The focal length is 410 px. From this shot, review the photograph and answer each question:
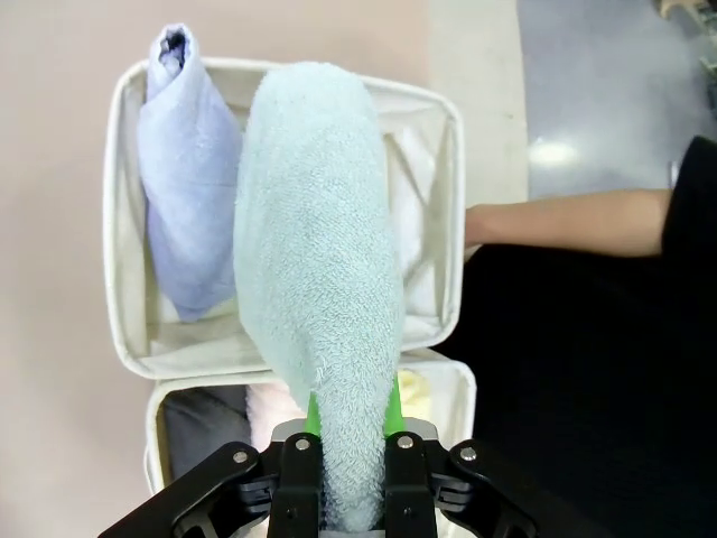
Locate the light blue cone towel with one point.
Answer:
[192, 214]

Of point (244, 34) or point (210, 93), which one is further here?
point (244, 34)

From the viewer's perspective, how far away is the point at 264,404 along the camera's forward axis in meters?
0.335

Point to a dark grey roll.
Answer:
[207, 420]

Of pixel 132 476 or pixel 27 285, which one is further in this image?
pixel 132 476

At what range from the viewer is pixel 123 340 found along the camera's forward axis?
0.780ft

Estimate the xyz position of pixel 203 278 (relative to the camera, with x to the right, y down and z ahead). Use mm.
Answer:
(-129, 0, 321)

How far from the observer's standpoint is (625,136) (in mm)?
1958

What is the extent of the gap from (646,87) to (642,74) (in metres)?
0.098

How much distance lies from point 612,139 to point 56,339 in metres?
2.498

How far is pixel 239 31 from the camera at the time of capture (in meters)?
0.359

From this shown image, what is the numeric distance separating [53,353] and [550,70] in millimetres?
2136

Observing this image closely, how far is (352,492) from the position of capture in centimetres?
10.6

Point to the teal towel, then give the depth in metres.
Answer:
(319, 281), 0.145 metres

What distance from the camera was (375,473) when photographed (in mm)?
111

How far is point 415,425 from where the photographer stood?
12.7 centimetres

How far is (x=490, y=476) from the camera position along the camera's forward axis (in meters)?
0.096

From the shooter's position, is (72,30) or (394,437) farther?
(72,30)

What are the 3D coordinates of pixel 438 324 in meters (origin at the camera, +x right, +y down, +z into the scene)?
(0.072, 0.042, 0.361)

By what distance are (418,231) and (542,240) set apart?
0.151 metres
